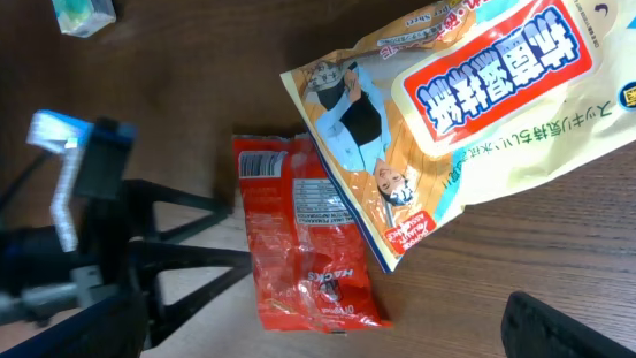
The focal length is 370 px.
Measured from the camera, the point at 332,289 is 263 millimetres away.
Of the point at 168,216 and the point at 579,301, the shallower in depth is the point at 579,301.
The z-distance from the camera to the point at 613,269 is 202 millimetres.
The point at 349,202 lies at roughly 209 millimetres from the camera.
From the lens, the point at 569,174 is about 203 millimetres away.
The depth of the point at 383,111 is 186 millimetres.
